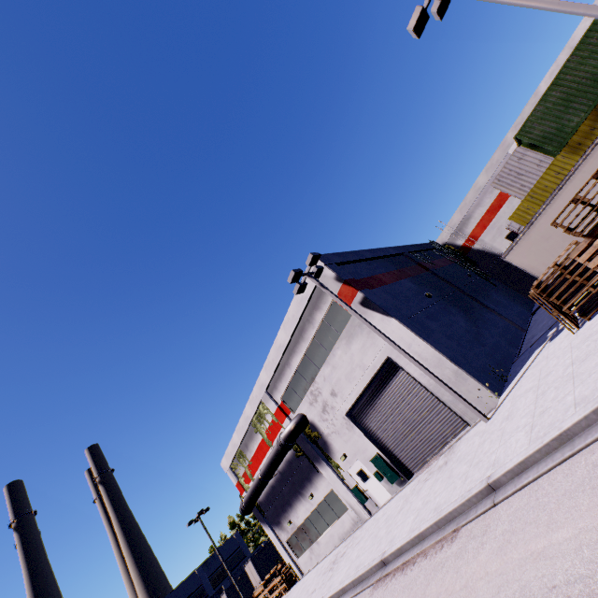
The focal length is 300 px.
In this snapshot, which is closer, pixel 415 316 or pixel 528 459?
pixel 528 459

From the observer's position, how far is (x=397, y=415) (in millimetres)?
15773

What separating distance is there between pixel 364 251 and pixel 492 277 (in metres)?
17.7

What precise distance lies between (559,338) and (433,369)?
4688 mm

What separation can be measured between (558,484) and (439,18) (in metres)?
14.3

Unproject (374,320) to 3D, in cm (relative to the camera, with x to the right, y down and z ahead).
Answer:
(380, 111, 1512)

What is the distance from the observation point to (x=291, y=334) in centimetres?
1908

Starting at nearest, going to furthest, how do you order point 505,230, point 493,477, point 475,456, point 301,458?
point 493,477
point 475,456
point 301,458
point 505,230

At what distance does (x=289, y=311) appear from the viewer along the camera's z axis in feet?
61.9

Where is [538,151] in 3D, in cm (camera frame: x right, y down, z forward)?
(1614, -991, 2014)

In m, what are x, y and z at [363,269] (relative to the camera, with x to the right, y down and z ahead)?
(4.01, -1.84, 18.72)

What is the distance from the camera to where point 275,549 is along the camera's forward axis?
34344 mm

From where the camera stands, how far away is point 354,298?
51.3 feet

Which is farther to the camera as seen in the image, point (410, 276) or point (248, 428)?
point (248, 428)

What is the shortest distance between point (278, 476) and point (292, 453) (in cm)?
320

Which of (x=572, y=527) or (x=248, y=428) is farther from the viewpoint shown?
(x=248, y=428)

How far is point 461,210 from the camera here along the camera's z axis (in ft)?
102

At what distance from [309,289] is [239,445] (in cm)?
1653

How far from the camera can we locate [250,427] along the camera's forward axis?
24422 mm

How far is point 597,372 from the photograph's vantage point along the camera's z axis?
6.47 m

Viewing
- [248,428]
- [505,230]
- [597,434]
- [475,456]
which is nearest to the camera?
[597,434]

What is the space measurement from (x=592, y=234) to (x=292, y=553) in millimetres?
28103

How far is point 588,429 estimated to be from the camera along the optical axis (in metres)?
5.59
